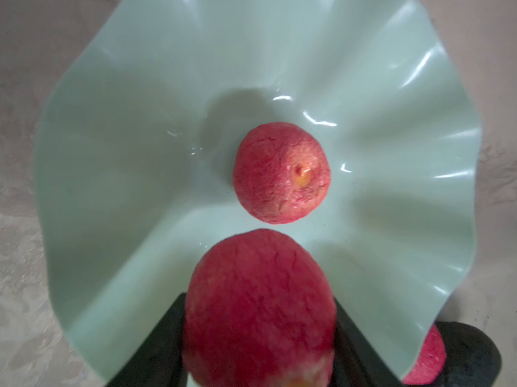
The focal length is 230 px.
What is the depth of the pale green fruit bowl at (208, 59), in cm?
12.2
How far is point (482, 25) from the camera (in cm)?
21.5
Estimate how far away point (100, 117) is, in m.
0.10
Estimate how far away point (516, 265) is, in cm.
25.1
